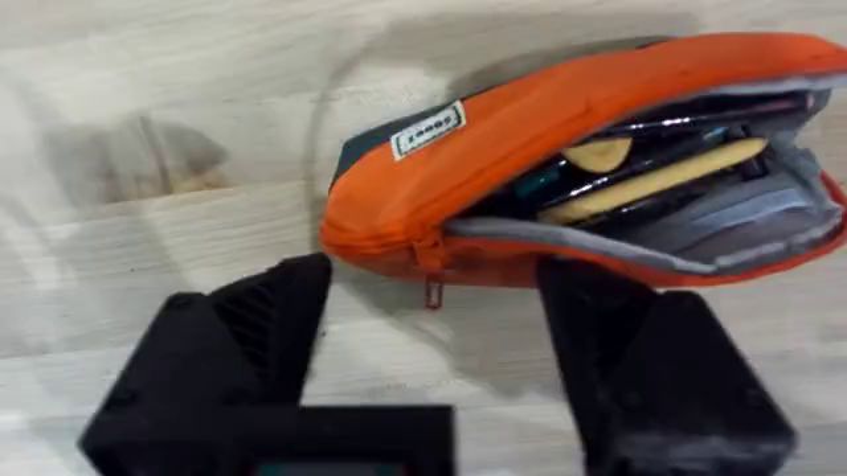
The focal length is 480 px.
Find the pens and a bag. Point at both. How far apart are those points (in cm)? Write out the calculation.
Pens: at (662, 179), depth: about 22.4 cm
Bag: at (530, 159), depth: about 16.8 cm
Gap in the image plane: about 7.3 cm
Depth gap = 22.4 - 16.8 = 5.6 cm
Straight-line distance = sqrt(gap in the image plane^2 + depth gap^2) = sqrt(7.3^2 + 5.6^2) = 9.2 cm
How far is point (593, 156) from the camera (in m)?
0.220
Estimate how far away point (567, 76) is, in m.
0.192
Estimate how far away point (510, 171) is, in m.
0.170
